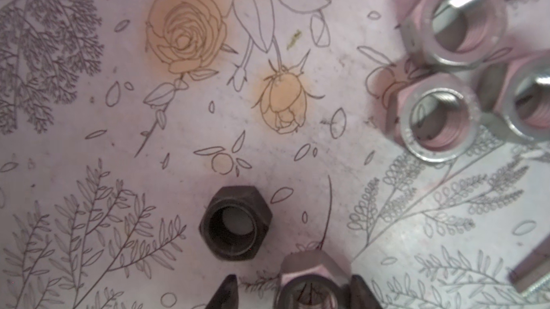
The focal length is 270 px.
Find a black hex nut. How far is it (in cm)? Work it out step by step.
Location: (234, 225)
Edge pixels: (206, 209), (265, 235)
Span in the image = sqrt((265 - 206)^2 + (235 - 209)^2) = 64 px
True span ≈ 2.0 cm
Distance from the camera = focal length * true span / span in the image = 270 * 2.0 / 64 = 8.4 cm
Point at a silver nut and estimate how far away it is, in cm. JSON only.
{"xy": [454, 28], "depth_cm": 8.2}
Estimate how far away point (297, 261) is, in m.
0.090
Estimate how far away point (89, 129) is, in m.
0.091
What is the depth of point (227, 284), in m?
0.083
